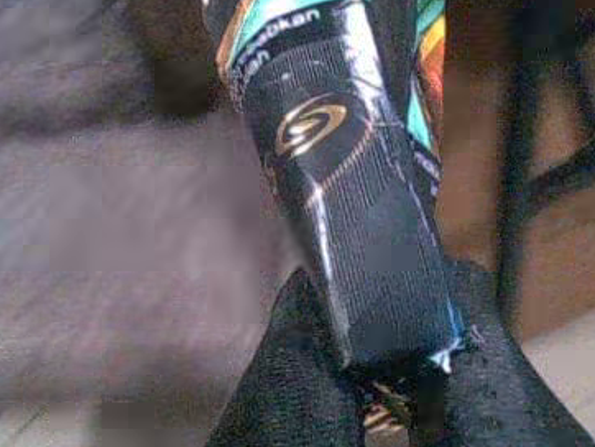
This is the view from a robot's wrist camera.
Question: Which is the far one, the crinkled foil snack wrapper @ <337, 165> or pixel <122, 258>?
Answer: Pixel <122, 258> is deeper.

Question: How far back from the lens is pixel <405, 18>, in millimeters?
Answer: It's 98 mm away.

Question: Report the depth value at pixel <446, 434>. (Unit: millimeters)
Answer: Looks like 64 mm.

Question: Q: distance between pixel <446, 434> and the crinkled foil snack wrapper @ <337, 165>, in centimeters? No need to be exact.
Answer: The distance is about 3 cm.

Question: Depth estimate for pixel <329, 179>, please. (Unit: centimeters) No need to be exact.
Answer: The depth is 8 cm.

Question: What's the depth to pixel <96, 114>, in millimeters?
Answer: 972 mm or so.

